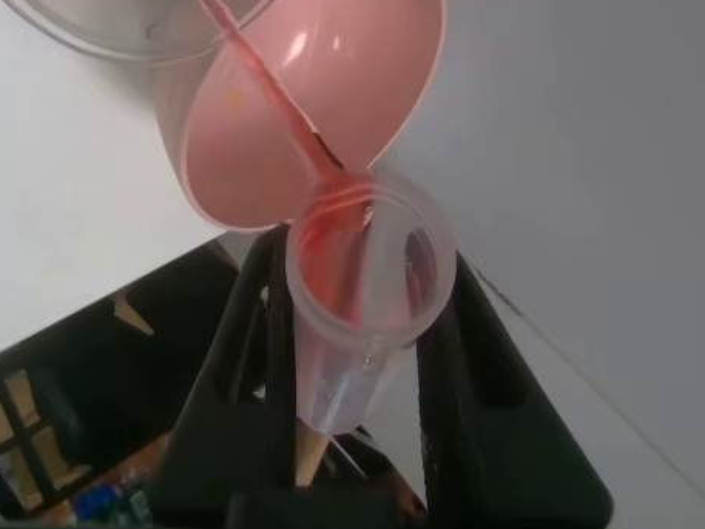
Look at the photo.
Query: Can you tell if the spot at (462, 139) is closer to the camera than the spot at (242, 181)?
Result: No
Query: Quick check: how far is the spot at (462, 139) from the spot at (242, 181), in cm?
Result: About 17.0 cm
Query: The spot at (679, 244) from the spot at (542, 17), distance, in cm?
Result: About 14.1 cm
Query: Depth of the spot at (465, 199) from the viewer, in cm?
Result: About 39.4 cm
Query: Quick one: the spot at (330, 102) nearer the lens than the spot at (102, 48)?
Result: No
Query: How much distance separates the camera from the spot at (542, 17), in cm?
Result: About 27.7 cm
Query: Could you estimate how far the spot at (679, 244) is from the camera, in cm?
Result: About 28.0 cm
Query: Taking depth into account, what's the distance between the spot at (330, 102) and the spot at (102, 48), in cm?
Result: About 12.9 cm
